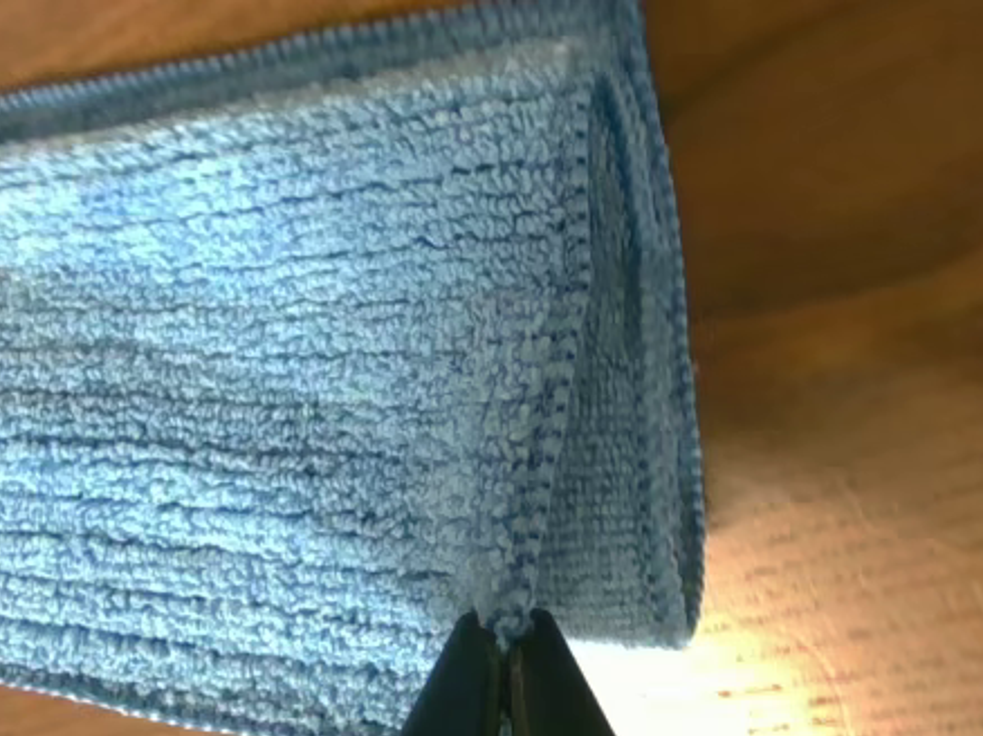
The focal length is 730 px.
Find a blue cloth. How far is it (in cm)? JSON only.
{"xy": [241, 373], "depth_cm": 13.7}
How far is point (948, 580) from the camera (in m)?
0.11
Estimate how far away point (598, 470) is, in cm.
12.0
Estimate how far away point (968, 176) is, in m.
0.10
